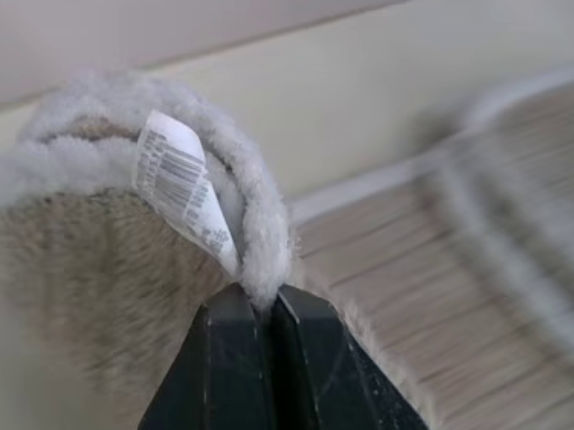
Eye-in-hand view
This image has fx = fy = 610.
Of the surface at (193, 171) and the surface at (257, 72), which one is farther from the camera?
I think the surface at (257, 72).

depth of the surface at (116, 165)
Roughly 3.8 in from the viewpoint.

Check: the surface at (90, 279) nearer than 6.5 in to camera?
Yep.

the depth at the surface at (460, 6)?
It's about 12.2 in away.

